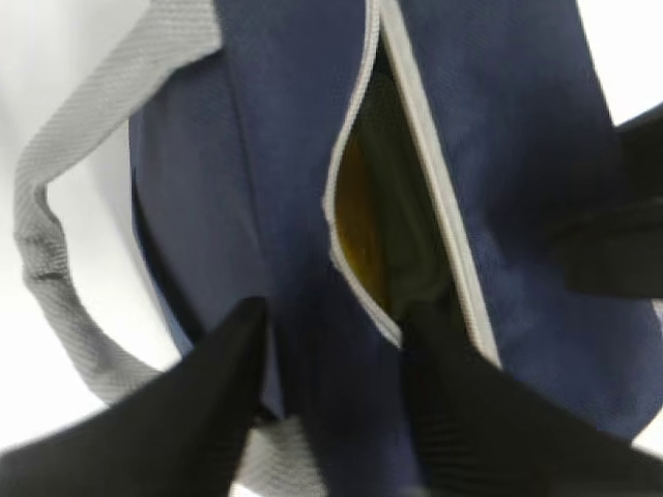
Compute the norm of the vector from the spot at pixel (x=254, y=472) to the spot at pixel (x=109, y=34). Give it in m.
0.293 metres.
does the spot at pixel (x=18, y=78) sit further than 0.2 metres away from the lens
Yes.
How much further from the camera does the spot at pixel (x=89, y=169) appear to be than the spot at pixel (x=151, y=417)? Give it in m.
0.237 metres.
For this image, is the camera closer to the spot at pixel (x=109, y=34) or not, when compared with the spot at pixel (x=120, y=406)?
No.
